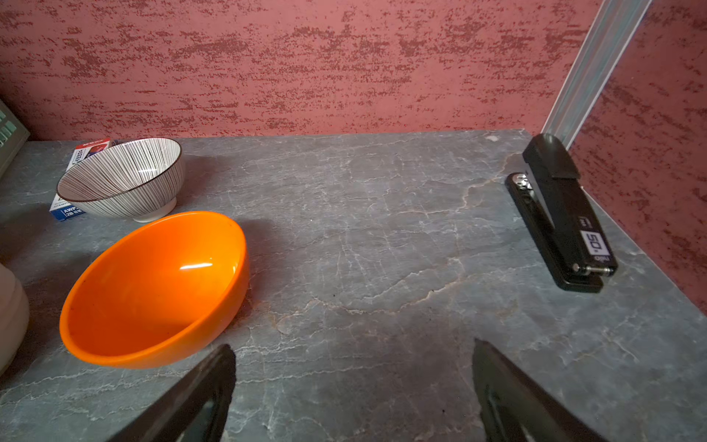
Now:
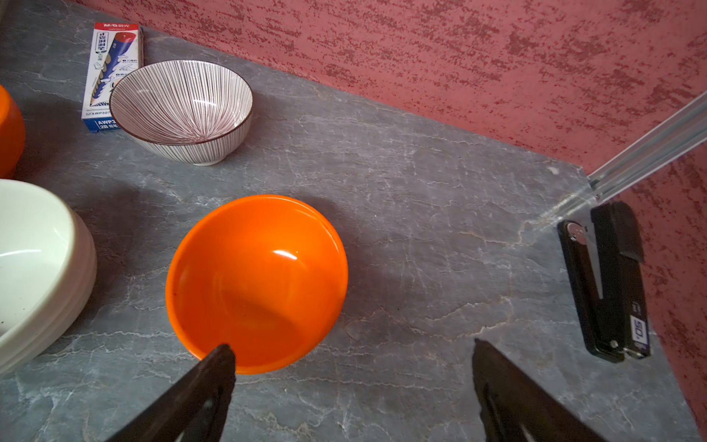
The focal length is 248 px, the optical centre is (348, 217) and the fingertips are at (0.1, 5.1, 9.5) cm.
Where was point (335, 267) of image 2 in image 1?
[234, 256]
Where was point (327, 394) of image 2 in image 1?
[253, 395]
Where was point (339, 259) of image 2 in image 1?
[239, 249]
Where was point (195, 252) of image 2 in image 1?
[97, 285]
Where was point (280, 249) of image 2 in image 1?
[193, 262]
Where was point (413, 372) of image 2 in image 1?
[351, 354]
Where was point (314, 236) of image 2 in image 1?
[221, 237]
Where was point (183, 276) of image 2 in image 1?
[84, 308]
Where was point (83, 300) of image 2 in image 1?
[7, 356]
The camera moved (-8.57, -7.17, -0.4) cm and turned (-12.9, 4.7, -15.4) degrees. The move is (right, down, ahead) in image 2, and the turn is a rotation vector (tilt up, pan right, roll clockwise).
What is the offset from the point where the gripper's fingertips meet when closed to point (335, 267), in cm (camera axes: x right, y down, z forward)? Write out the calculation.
Match in image 1: (234, 256)
Lens distortion: small
Corrected for the turn = (234, 256) rotated by (12.9, -4.7, 15.4) degrees = (209, 165)
Parallax in x = 209 − 335 = -126 px
Pixels from centre = 209 − 348 = -139 px
Depth = (focal length × move right − pixels from centre × move ahead) / parallax = (248 × (-8.57) − (-139) × (-0.4)) / (-126) = (-2125.36 − 55.6) / (-126) = -2180.96 / (-126) = 17.3 cm
Right of the camera ≈ -1.0 cm
Down from the camera ≈ 3.3 cm
Offset = (right, down, depth) − fingertips = (-1.0, 3.3, 17.3) − (0.1, 5.1, 9.5) = (-1.1, -1.8, 7.8) cm
Between the fingers? no
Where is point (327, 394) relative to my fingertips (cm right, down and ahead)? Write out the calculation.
Match in image 1: (253, 395)
Lens distortion: small
Corrected for the turn = (253, 395) rotated by (12.9, -4.7, 15.4) degrees = (207, 296)
Parallax in x = 207 − 327 = -120 px
Pixels from centre = 207 − 348 = -141 px
Depth = (focal length × move right − pixels from centre × move ahead) / parallax = (248 × (-8.57) − (-141) × (-0.4)) / (-120) = (-2125.36 − 56.4) / (-120) = -2181.76 / (-120) = 18.2 cm
Right of the camera ≈ -1.5 cm
Down from the camera ≈ 12.1 cm
Offset = (right, down, depth) − fingertips = (-1.5, 12.1, 18.2) − (0.1, 5.1, 9.5) = (-1.6, 7.0, 8.7) cm
Between the fingers? no
